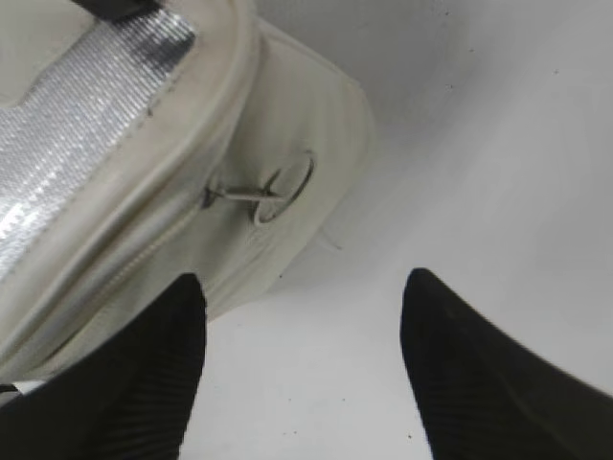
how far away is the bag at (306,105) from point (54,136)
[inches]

approx. 2.9 inches

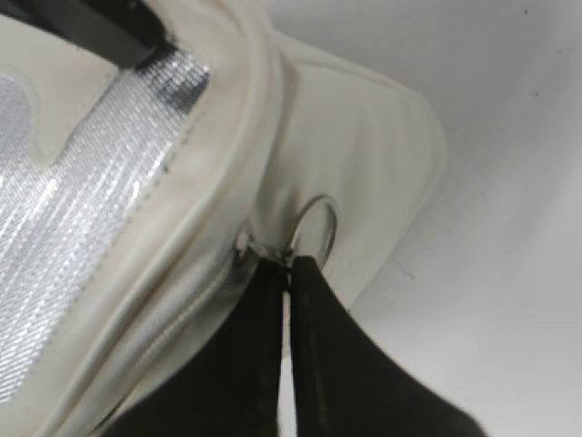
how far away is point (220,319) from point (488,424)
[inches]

approx. 5.3 inches

